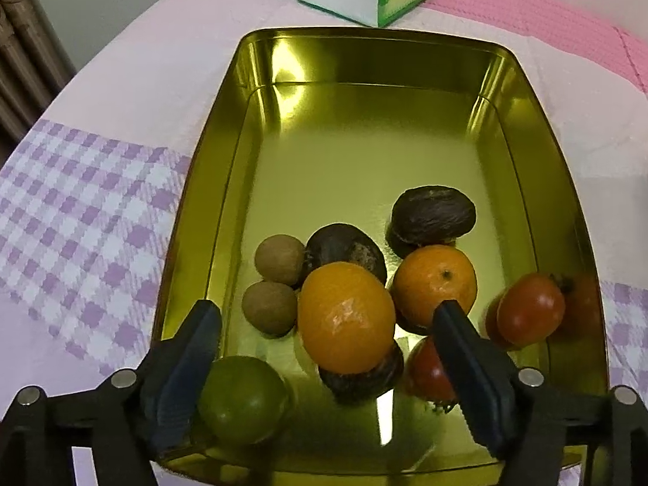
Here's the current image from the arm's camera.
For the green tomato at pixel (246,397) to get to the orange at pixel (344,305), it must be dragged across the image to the right.
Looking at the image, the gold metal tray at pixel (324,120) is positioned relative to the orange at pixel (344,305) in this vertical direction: up.
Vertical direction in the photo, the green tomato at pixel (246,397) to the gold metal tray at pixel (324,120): up.
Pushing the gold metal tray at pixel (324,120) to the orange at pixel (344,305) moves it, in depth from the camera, closer
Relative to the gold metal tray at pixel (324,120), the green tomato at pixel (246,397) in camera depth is closer.
